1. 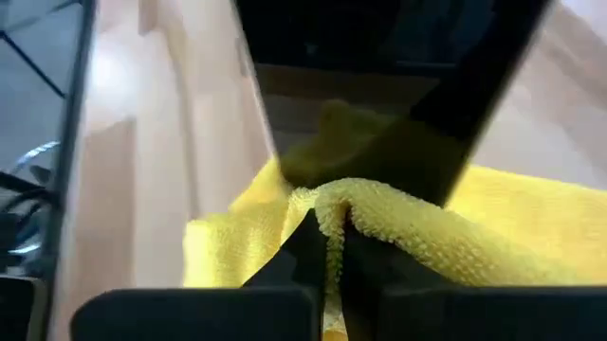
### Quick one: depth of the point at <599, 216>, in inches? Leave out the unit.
4.4

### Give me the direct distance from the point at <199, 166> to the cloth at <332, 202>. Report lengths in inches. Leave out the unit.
4.8

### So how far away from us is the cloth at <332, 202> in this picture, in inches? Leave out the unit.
3.5

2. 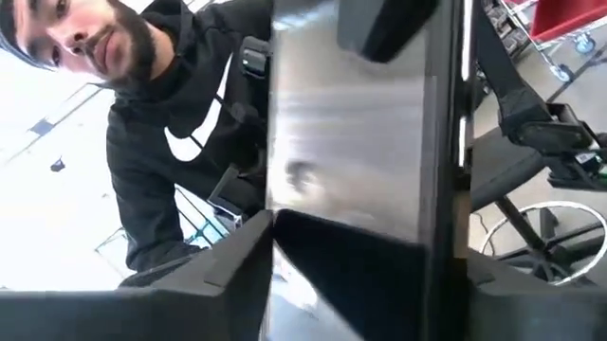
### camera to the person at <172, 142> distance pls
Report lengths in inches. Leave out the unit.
23.3

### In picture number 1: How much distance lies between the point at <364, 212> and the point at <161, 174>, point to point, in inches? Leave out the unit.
6.0

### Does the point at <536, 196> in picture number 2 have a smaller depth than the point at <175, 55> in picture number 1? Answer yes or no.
No.

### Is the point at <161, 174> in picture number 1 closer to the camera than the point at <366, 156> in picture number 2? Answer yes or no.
No.

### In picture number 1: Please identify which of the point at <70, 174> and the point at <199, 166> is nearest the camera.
point at <199, 166>

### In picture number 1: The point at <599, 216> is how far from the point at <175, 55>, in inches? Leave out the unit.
10.7

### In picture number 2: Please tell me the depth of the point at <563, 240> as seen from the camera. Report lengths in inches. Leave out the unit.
53.0

